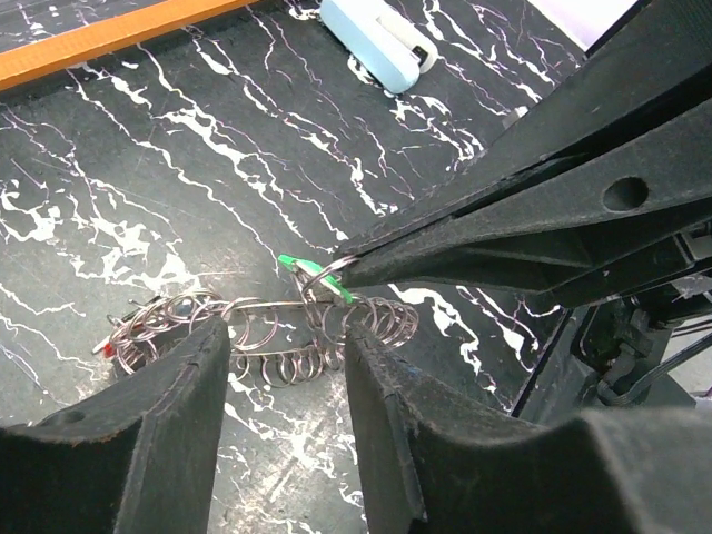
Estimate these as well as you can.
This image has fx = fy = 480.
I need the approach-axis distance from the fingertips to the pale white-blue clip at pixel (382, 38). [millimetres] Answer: 322 mm.
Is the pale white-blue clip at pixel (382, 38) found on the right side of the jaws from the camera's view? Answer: Yes.
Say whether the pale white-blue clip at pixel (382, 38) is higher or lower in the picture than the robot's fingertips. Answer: Higher.
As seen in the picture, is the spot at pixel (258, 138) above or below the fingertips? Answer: Above.
